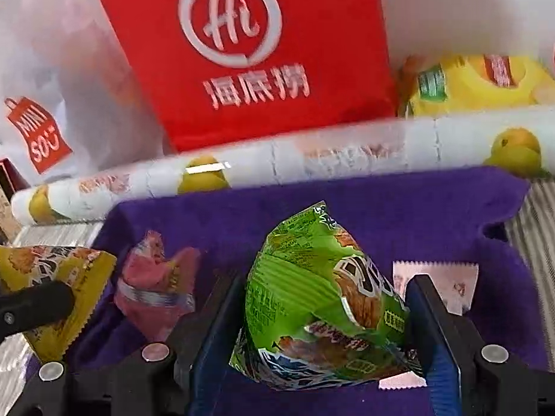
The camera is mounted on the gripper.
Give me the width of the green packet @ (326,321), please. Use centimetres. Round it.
4 centimetres
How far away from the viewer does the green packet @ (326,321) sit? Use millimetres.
90 millimetres
